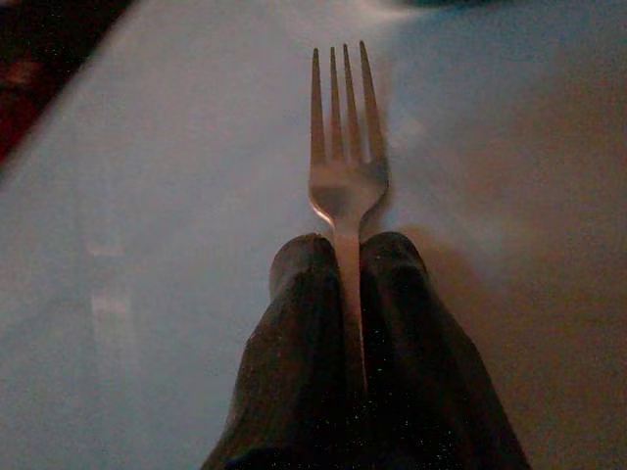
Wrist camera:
nearest to cam (the point at (473, 257)|the silver metal fork at (343, 166)) = point at (473, 257)
closer one (the point at (412, 347), the point at (504, 202)) = point at (412, 347)
camera range to the point at (390, 456) (mm) = 64
camera range to the point at (113, 36) (mm) = 231
camera range to the point at (241, 389) (mm) = 61
the point at (325, 185) range from camera (mm) = 113
